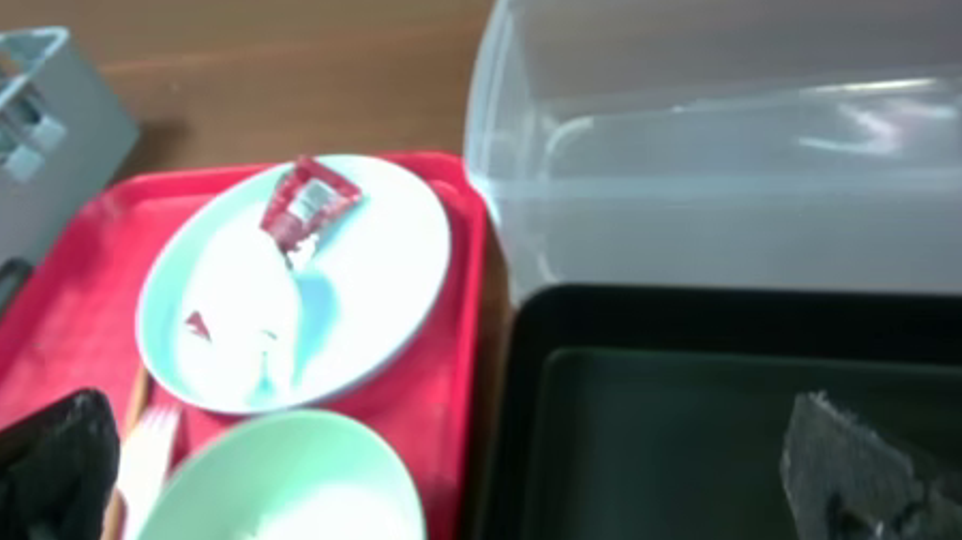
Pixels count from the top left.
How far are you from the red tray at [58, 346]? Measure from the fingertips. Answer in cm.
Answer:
41.0 centimeters
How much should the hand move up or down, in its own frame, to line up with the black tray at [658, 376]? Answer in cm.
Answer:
down by 15.2 centimeters
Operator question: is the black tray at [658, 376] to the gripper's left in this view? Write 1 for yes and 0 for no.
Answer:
0
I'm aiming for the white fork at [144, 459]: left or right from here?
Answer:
left
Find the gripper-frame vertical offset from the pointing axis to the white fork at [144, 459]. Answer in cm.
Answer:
down by 20.2 centimeters
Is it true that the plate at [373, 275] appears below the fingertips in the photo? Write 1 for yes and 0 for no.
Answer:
0
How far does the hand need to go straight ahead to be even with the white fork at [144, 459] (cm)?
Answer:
17.9 centimeters
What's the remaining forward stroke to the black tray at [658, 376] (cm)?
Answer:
18.5 centimeters
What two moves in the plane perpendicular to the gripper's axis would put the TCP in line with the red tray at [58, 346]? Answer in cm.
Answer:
left by 24.0 centimeters and down by 20.1 centimeters
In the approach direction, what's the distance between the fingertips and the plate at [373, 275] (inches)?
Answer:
10.6 inches
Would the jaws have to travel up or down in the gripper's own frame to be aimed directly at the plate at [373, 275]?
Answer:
down
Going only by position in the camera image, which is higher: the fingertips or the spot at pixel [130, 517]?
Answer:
the fingertips
